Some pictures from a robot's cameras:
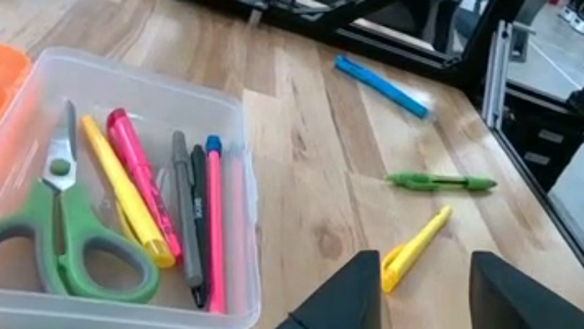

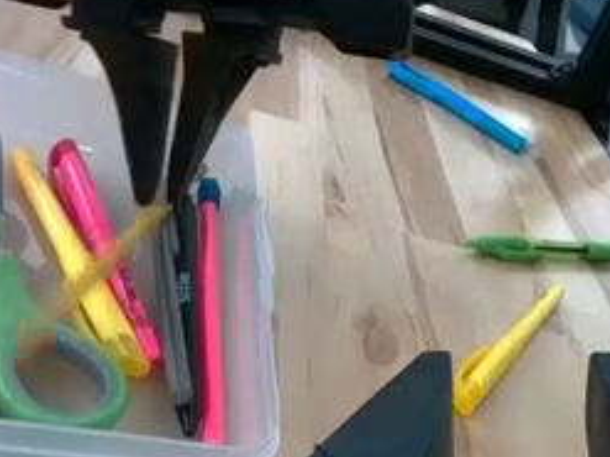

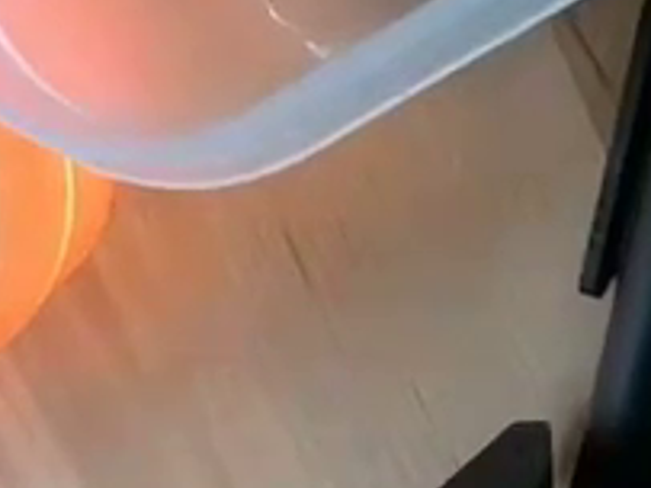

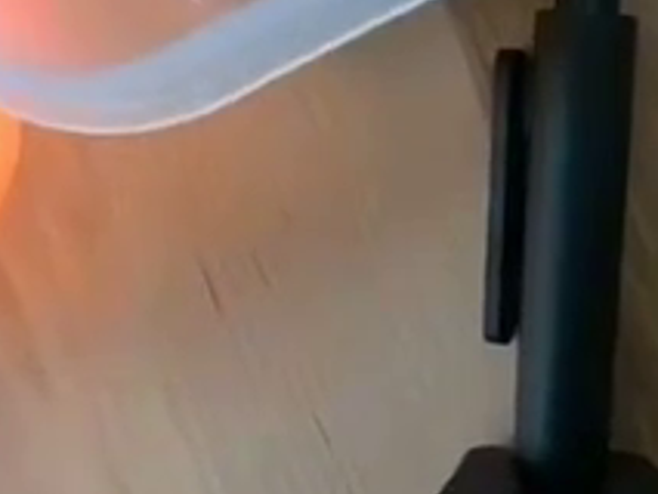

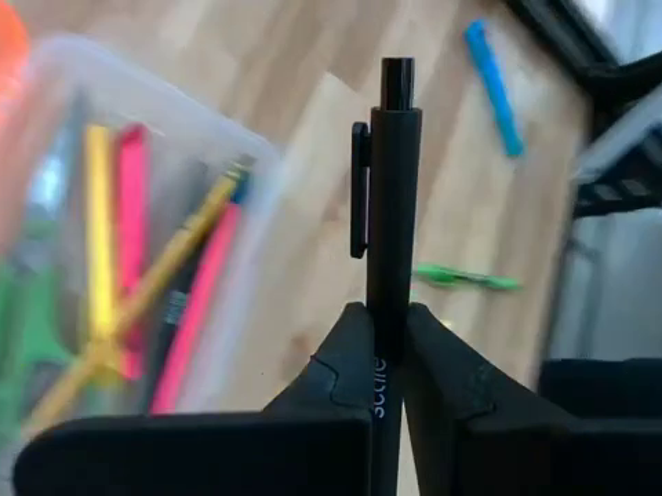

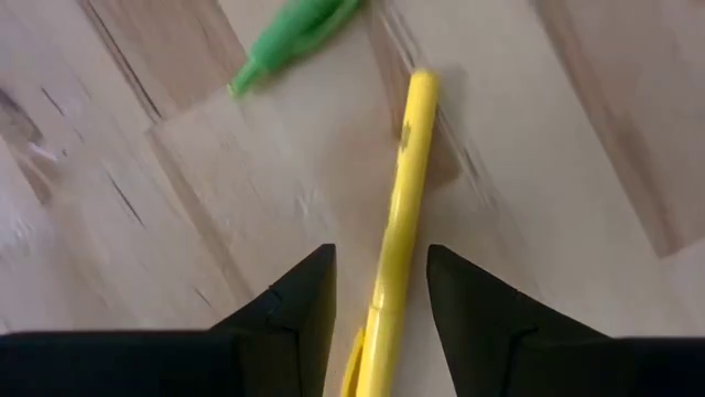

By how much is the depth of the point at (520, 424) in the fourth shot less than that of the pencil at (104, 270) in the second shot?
238 mm.
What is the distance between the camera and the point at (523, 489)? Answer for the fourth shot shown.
About 90 mm.
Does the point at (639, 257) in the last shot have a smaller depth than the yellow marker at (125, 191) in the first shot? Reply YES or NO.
YES.
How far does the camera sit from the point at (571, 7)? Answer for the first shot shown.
About 4271 mm.
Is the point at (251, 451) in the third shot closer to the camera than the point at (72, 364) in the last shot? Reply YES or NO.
NO.
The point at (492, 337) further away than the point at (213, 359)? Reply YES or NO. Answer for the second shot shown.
YES.
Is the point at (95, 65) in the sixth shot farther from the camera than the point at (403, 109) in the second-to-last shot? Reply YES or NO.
YES.
